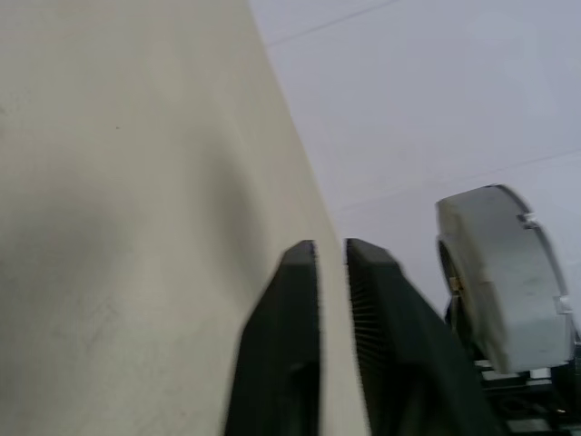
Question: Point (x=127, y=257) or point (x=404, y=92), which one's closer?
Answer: point (x=127, y=257)

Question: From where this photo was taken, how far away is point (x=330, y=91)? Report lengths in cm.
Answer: roughly 62.1 centimeters

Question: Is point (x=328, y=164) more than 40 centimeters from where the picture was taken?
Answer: yes

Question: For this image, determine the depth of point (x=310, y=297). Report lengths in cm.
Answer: roughly 7.0 centimeters

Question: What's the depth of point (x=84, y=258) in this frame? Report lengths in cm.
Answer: roughly 13.2 centimeters

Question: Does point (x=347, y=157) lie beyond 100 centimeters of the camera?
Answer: no

